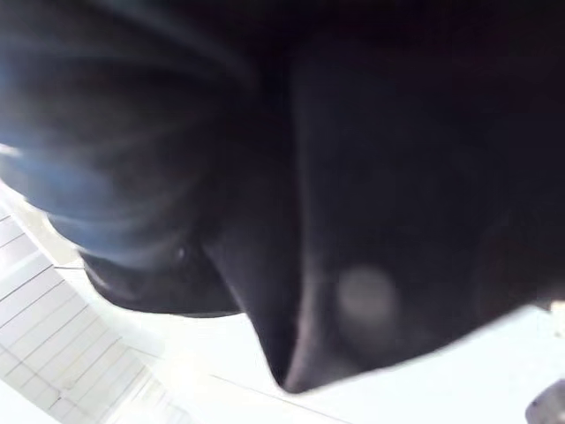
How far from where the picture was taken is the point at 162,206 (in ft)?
0.198

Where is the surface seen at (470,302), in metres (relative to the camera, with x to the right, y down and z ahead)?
(0.043, 0.018, 0.059)

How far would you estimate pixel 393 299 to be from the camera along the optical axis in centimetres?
5.9

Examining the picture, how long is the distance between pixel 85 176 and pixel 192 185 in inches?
0.84

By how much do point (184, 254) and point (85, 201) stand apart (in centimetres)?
2.5

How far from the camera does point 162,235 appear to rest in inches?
2.46

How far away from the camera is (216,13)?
5.0cm

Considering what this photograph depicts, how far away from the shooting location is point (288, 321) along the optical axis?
0.064m

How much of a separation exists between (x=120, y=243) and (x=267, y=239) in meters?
0.034

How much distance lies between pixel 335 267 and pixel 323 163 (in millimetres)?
24

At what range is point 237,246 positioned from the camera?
0.209ft

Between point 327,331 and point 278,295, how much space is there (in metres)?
0.014

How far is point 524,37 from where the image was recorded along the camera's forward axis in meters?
0.064

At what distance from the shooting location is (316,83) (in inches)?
2.28

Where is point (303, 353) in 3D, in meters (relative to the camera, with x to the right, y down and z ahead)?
(0.007, 0.032, 0.064)

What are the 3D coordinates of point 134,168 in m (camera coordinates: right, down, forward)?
(-0.031, -0.012, 0.058)

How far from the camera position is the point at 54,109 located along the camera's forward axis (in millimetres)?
53
